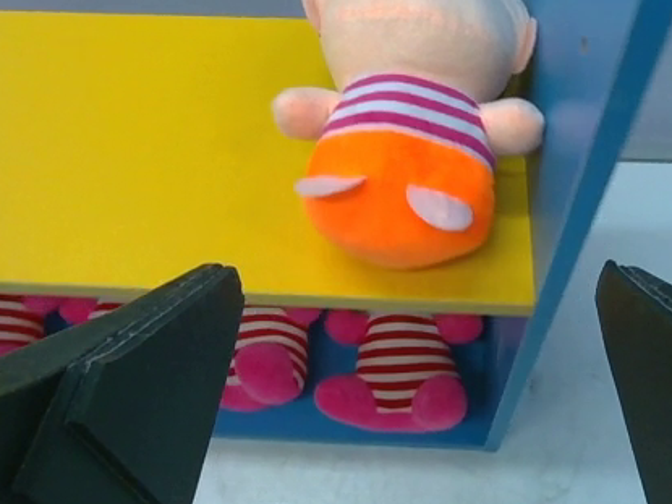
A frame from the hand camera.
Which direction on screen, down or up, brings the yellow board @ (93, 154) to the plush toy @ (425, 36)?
Up

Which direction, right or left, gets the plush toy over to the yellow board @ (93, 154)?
Left

